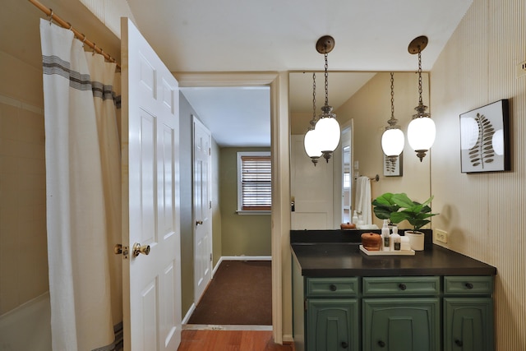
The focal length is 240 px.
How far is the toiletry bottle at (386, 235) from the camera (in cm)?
164.6
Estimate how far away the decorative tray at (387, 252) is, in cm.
160.5
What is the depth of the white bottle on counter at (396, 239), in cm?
162.1
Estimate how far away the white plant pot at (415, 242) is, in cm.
169.8
